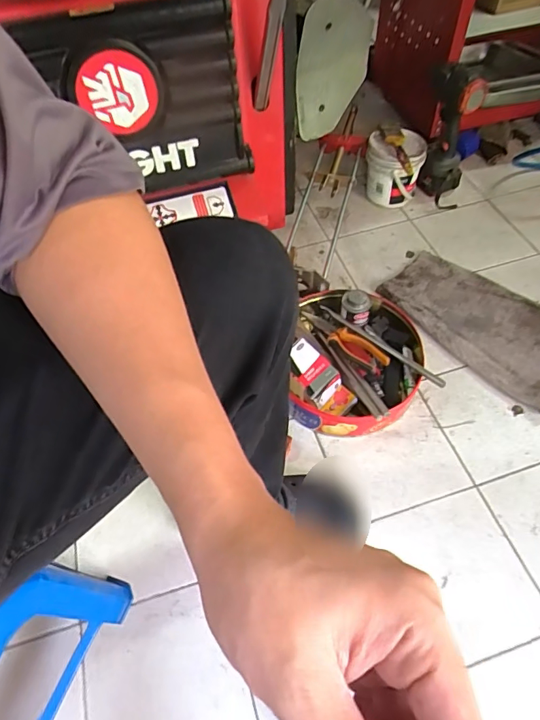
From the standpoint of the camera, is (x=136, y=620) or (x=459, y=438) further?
(x=459, y=438)

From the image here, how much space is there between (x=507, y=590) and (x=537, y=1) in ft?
7.157

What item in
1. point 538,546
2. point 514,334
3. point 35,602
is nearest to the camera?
point 35,602

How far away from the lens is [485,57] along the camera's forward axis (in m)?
1.323

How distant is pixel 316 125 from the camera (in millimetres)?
948

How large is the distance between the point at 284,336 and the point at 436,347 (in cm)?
57.3

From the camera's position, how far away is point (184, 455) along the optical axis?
0.627 ft

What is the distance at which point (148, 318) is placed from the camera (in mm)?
230

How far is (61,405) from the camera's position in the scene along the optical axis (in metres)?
0.292

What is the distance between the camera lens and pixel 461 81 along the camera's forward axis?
0.947m

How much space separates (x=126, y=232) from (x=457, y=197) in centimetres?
106.4

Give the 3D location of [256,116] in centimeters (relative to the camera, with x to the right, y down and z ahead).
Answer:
(-2.9, -52.9, 101.1)

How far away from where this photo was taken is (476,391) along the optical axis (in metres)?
0.807

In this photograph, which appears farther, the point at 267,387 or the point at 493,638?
the point at 493,638

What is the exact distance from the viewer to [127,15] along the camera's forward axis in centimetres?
53.6

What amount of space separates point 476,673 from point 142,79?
2.773 feet

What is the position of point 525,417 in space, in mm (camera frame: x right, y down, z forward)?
(425, 95, 773)

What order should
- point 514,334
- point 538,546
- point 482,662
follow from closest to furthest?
point 482,662
point 538,546
point 514,334

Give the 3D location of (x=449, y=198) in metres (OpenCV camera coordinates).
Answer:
(0.427, -0.385, 1.109)

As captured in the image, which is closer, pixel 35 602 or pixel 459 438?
pixel 35 602

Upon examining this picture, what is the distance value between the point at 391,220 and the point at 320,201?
17.5 centimetres

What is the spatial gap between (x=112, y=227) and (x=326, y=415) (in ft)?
1.769

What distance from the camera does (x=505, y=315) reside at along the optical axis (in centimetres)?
88.2
